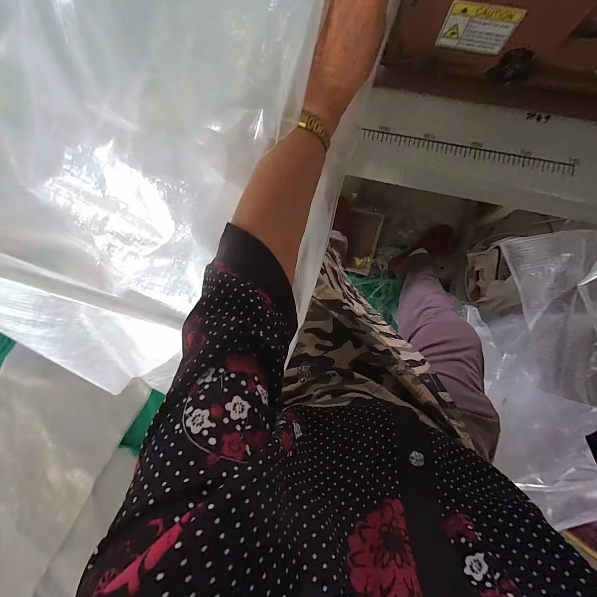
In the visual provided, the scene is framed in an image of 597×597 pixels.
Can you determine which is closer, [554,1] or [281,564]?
[281,564]

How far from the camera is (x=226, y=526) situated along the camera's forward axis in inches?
4.89

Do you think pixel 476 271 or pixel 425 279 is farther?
pixel 476 271

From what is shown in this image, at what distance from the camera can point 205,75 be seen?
26.0 cm

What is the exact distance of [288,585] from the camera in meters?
0.142

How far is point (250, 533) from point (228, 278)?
16.0 cm

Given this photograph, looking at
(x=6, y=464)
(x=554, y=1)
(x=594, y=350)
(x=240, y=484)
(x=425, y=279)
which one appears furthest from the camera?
(x=6, y=464)

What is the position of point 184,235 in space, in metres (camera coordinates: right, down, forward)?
(-0.119, -0.067, 0.287)

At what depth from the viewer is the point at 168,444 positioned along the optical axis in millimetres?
153

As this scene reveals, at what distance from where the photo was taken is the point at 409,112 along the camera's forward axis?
0.332 m

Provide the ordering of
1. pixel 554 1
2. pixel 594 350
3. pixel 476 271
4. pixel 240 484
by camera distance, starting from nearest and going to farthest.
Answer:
pixel 240 484, pixel 554 1, pixel 594 350, pixel 476 271

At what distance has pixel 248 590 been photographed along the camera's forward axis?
12.4cm

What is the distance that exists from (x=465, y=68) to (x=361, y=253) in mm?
662

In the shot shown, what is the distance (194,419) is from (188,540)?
5.7 centimetres

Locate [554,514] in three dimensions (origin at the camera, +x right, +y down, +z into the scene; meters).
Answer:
(0.414, 0.349, 0.443)

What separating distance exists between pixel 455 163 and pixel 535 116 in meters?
0.097

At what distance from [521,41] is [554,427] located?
1.966ft

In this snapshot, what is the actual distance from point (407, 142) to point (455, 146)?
5.3 centimetres

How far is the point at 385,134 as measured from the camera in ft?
1.020

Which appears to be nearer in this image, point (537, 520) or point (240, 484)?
point (240, 484)

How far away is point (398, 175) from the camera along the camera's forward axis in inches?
12.61

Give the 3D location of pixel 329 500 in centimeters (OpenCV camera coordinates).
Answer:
(2.4, 15.1, 20.5)

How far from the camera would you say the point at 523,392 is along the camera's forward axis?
56.2 cm
